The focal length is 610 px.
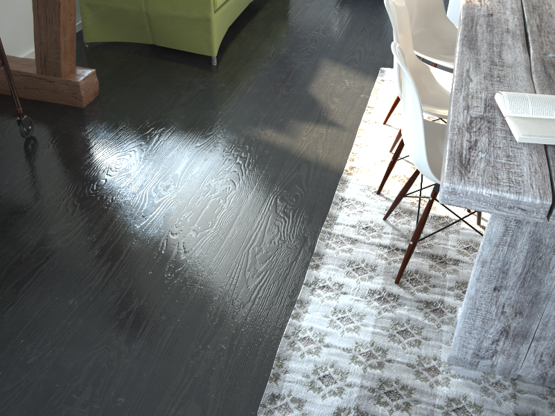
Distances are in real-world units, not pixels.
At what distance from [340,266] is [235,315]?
1.50 feet

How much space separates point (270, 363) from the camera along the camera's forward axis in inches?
75.0

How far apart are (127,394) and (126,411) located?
0.06 m

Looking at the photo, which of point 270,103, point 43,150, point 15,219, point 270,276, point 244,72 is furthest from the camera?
point 244,72

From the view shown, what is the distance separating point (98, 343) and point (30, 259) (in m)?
0.52

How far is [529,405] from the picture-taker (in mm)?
1804

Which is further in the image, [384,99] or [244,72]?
[244,72]

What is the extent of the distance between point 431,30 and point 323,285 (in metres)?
1.64

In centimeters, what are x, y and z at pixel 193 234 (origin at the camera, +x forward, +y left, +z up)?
(241, 33, -11)

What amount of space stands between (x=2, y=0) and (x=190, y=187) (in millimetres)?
1715

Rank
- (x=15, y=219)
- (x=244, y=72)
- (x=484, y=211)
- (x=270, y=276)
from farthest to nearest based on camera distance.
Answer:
(x=244, y=72) > (x=15, y=219) > (x=270, y=276) > (x=484, y=211)

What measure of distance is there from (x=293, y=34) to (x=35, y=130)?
6.53 ft

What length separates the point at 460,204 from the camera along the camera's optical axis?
1357 mm

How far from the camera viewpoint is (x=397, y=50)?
194cm

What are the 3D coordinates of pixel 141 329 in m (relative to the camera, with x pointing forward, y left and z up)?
(2.00, 0.44, -0.40)

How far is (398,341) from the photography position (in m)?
1.99

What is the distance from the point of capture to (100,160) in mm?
2836

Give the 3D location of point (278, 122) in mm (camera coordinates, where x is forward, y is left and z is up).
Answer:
(3205, -7, 444)

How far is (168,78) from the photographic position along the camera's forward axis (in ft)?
11.8

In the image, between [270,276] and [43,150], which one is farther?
[43,150]

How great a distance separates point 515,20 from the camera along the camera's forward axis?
226 cm

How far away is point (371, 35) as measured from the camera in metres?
4.32

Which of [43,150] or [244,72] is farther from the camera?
[244,72]
